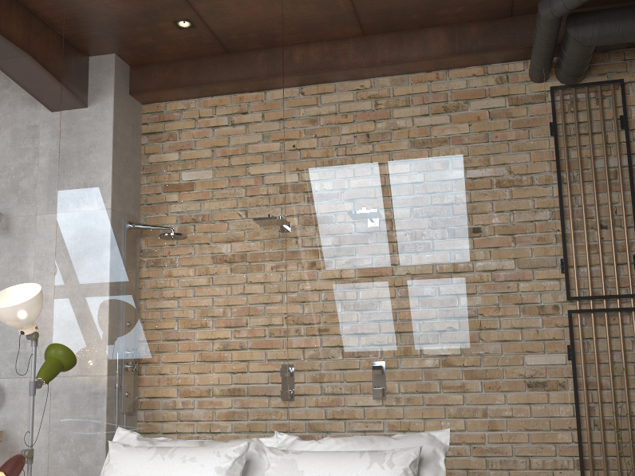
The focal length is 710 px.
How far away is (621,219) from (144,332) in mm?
2979

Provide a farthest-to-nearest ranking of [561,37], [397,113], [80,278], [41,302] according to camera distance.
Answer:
[561,37], [80,278], [397,113], [41,302]

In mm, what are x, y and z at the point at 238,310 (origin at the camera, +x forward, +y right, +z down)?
(3857, -434, 397)

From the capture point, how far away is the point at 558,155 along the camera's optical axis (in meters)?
4.57

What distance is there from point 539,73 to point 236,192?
5.72 ft

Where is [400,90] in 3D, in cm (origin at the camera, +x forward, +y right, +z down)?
(388, 45, -80)

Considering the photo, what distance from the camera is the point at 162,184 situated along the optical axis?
13.5 feet

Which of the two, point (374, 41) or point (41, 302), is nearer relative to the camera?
point (41, 302)

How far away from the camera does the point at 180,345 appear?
3899mm

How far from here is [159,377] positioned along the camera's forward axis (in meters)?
3.89

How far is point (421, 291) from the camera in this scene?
365 centimetres

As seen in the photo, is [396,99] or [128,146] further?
[128,146]

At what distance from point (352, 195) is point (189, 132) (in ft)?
3.44

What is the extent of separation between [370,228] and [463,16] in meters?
1.26

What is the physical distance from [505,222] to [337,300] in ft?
3.15

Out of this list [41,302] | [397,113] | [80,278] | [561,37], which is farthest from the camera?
[561,37]

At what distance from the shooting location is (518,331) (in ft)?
11.5

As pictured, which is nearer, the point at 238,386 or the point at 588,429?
the point at 238,386

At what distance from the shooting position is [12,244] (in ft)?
16.4

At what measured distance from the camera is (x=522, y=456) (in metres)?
3.39

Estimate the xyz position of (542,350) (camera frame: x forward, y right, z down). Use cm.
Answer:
(346, 111, 55)

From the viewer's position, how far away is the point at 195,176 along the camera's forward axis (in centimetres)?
407

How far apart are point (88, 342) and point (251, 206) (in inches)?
48.0
